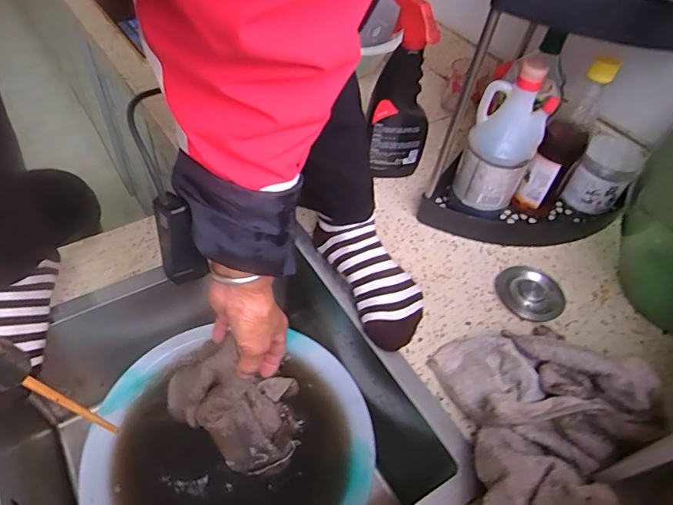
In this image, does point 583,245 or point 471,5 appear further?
point 471,5

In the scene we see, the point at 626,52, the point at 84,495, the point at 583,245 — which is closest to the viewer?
the point at 84,495

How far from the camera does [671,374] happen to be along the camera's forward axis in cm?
55.2

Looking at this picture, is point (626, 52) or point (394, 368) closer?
point (394, 368)

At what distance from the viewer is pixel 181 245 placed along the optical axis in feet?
1.180

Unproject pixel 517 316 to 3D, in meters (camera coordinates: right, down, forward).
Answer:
(0.219, 0.078, 0.578)

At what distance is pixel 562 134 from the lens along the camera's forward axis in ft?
1.899

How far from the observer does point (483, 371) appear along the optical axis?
0.490 m

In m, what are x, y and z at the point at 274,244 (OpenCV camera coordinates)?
(-0.048, -0.006, 0.356)

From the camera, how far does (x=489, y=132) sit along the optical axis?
1.935ft

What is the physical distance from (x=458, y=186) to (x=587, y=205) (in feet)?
0.641

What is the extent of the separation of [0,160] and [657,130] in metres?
0.746

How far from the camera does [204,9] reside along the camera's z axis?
0.675 ft

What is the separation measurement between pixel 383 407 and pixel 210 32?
491mm

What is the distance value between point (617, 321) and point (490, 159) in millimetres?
252

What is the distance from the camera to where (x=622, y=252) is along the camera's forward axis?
25.19 inches

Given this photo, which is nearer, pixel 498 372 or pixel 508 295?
pixel 498 372

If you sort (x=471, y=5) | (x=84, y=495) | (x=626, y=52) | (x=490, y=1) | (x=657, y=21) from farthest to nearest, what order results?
(x=471, y=5) → (x=626, y=52) → (x=84, y=495) → (x=490, y=1) → (x=657, y=21)

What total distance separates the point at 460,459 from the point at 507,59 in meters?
0.537

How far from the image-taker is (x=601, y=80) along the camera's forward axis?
1.737 feet

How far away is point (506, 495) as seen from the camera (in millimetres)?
394

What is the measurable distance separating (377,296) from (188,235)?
259mm

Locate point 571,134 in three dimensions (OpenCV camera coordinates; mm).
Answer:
(278, -140, 570)
